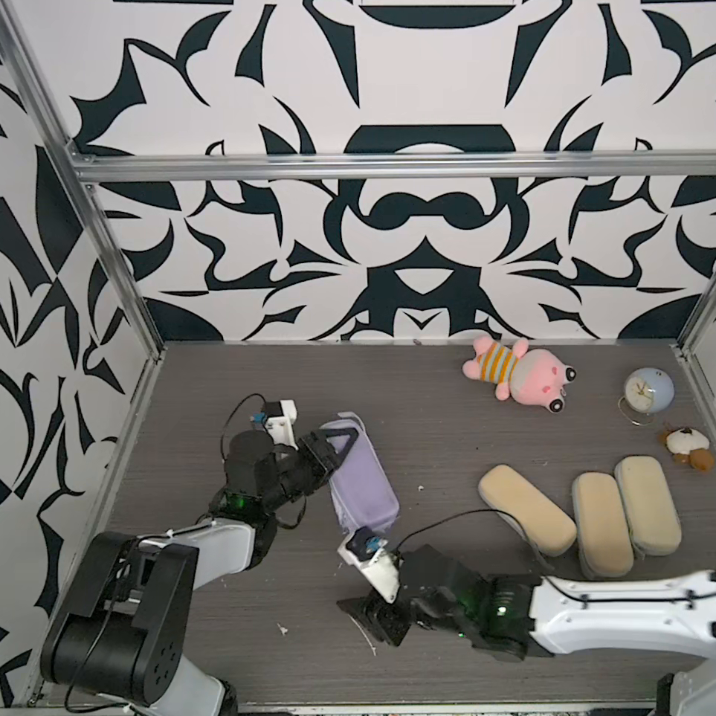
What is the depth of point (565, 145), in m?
0.938
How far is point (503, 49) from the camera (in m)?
0.823
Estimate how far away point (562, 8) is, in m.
0.787
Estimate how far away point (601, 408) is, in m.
1.112
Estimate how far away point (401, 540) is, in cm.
68.5
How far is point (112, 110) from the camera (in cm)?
88.6
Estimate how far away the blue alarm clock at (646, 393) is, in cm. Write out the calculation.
Edges: (625, 414), (667, 372)
Real size ≈ 10.8 cm
Size in the image = √((667 - 625)² + (414 - 372)²) = 59 px
Focal length ≈ 560 px
Depth = focal length × real size / size in the image = 560 × 10.8 / 59 = 102.5 cm
